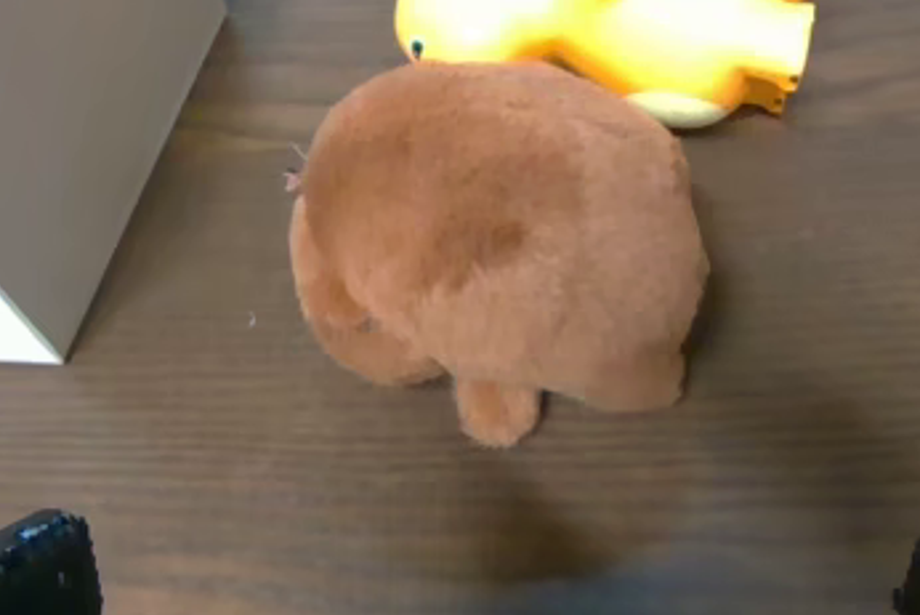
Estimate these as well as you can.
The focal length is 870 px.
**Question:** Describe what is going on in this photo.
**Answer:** A brown plush lies on a surface with a wood-grain look, with a smooth, shiny toy partly in view behind it. The corner of a plain, flat-sided object is at the left, and dark gripper tips show at the bottom corners.

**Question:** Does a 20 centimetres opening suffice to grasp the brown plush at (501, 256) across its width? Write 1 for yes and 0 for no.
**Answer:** 1

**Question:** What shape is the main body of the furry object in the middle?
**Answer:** It is a rounded, plump lump with a few stubby parts sticking out.

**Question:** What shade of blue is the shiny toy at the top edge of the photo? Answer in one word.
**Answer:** Yellow

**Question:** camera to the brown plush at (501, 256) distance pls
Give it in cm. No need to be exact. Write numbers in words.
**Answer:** nineteen centimetres

